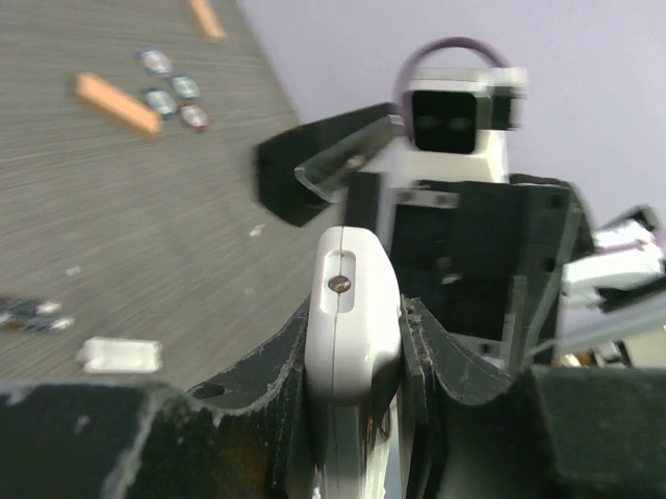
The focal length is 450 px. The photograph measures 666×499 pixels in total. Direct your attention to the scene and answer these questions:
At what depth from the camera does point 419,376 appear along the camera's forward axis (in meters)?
0.08

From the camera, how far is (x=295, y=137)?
597 mm

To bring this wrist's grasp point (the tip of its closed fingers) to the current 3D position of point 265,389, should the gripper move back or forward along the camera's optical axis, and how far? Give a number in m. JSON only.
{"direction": "back", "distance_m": 0.073}

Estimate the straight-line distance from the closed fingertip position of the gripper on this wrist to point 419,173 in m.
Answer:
0.13

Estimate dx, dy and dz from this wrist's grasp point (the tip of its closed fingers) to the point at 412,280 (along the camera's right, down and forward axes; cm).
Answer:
(3.3, -0.2, 9.4)

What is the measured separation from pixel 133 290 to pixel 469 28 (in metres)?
0.62

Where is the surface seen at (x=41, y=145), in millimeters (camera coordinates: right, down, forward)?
(-229, -82, 374)

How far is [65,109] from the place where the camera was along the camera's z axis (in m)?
0.41

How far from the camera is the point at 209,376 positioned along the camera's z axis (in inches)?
16.40

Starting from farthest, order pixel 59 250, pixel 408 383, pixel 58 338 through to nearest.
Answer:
pixel 59 250 → pixel 58 338 → pixel 408 383

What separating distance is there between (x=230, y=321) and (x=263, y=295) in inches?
2.66

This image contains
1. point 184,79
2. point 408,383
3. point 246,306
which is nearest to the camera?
point 408,383

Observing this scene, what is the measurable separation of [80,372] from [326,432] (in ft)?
0.97

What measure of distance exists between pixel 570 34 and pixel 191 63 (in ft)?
1.80

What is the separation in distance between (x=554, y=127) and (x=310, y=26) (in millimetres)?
442

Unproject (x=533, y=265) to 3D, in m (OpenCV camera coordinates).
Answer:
(0.092, 0.007, 0.198)

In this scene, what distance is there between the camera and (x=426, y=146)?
0.832ft

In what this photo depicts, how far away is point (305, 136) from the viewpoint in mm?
589

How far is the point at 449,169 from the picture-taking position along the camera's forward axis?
0.833ft

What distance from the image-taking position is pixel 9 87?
37.2 centimetres

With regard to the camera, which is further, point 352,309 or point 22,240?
point 22,240

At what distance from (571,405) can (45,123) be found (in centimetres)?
44.6

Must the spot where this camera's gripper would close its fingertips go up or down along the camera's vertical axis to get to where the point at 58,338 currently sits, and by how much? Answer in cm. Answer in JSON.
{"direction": "down", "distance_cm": 4.3}

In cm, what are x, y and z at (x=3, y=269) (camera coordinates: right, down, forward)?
(-21.6, 1.3, 31.5)

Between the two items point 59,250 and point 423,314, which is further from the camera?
point 59,250

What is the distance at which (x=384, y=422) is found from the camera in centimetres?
9.9

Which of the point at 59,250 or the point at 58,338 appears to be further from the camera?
the point at 59,250
